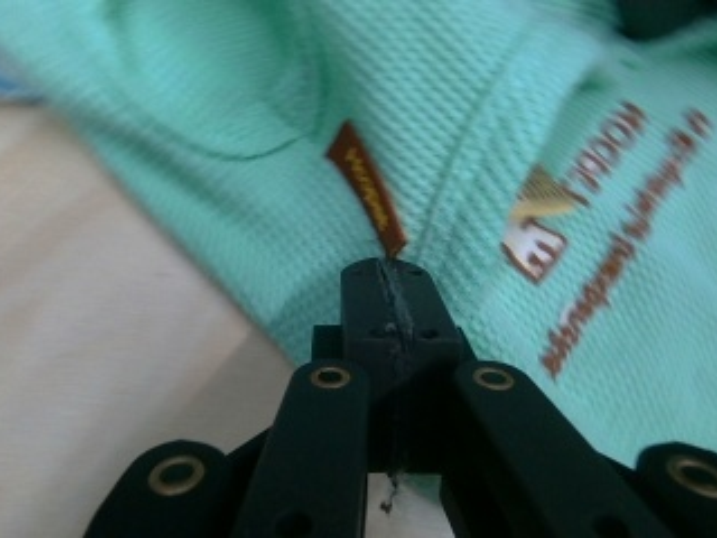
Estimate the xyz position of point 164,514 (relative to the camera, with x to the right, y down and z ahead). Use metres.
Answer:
(-0.021, 0.026, 0.051)

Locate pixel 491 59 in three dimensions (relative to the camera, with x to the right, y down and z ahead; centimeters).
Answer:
(2.8, -4.4, 10.2)

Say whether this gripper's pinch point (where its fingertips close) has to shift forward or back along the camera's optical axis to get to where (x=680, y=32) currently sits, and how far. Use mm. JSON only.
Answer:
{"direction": "forward", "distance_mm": 28}

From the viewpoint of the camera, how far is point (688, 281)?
112mm

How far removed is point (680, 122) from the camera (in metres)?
0.134

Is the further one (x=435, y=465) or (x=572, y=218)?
(x=572, y=218)

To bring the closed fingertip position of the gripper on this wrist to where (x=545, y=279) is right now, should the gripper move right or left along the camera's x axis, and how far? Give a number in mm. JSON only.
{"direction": "right", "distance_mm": 34}

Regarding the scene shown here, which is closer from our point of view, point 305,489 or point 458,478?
point 305,489

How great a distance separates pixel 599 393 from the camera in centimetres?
10.1

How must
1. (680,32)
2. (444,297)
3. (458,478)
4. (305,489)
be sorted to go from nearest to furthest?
(305,489), (458,478), (444,297), (680,32)

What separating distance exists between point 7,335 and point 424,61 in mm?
106

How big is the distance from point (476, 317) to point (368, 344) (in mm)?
32

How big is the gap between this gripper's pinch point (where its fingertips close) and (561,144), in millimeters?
58

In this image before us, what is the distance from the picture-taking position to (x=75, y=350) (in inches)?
4.03

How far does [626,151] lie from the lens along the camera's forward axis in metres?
0.123

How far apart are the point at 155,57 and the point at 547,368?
0.340 feet

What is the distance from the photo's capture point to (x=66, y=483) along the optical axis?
95 millimetres

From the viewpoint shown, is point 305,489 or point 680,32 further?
point 680,32

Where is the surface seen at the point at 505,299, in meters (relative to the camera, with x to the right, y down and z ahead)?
(0.030, 0.006, 0.100)

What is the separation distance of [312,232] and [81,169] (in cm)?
6.3

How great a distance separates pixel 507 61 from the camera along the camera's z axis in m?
0.103

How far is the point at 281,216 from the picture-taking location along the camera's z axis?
96mm

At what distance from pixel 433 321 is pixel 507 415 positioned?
21mm

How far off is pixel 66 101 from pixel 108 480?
0.077m

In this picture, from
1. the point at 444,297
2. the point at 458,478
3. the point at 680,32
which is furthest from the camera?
the point at 680,32

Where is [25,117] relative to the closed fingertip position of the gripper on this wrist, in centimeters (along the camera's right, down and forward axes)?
(-8.7, -4.5, 0.3)

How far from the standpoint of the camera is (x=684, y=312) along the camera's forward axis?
0.358ft
